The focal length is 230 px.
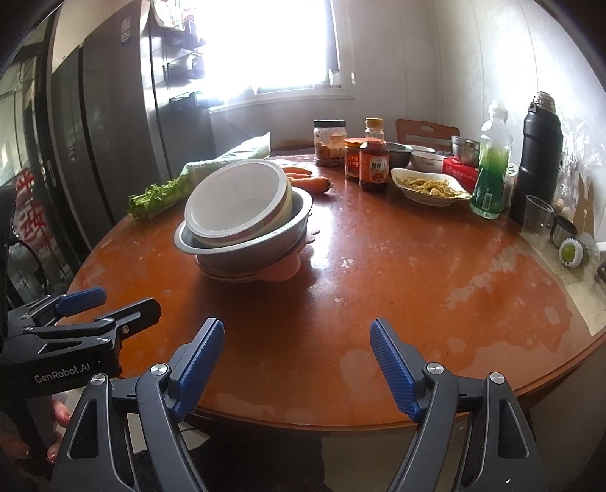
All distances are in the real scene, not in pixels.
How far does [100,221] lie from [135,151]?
59.5 centimetres

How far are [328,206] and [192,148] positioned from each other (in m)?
1.080

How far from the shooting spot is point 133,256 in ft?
1.051

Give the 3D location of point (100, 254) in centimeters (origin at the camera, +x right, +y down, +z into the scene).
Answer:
(-38.9, -0.9, 33.6)

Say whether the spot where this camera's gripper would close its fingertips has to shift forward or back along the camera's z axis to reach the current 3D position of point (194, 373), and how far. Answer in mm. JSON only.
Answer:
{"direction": "back", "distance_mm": 55}

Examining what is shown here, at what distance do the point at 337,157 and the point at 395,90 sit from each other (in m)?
1.033

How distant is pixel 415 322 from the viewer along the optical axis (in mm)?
191

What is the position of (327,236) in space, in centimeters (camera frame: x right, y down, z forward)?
(3.9, -3.1, 31.9)

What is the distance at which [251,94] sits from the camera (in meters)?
1.200

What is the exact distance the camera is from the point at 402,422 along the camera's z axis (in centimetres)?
12.0

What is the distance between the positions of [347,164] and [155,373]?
539 mm

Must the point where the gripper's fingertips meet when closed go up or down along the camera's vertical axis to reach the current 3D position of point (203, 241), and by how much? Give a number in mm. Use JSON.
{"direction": "up", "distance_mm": 52}

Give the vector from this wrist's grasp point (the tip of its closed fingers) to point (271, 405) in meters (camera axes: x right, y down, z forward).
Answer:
(-0.021, 0.068, 0.013)

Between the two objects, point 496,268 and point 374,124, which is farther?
point 374,124

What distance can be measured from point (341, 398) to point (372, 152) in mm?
414

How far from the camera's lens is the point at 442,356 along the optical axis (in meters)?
0.156

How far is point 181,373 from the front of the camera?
0.227 ft

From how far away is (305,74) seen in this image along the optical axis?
1.161m

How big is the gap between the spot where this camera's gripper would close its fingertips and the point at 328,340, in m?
0.069

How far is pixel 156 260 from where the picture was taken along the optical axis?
0.992 ft

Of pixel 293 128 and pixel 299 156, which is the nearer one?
pixel 299 156

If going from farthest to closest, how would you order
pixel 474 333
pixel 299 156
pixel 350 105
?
pixel 350 105 → pixel 299 156 → pixel 474 333

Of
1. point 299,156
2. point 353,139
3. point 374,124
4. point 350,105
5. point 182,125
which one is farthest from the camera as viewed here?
point 350,105

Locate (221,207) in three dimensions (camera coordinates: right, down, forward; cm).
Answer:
(-8.3, -5.4, 23.5)

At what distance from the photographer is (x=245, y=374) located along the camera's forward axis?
0.538 ft

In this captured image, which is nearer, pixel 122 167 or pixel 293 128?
pixel 122 167

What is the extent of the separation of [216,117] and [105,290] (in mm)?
1422
